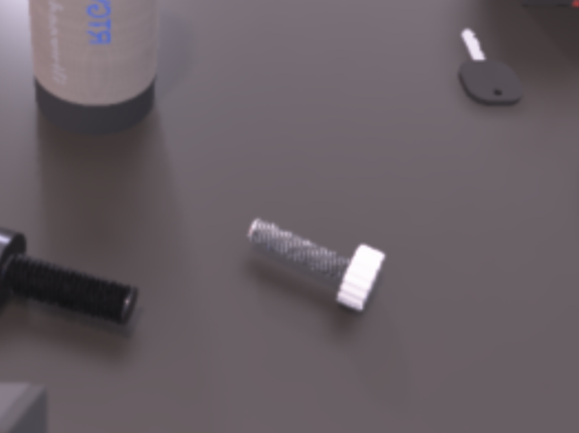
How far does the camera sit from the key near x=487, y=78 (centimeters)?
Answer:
36.3 cm
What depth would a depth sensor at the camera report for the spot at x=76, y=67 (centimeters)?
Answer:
28.8 cm
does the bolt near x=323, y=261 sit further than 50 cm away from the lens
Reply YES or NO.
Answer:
NO
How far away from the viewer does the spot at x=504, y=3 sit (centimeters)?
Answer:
40.8 cm
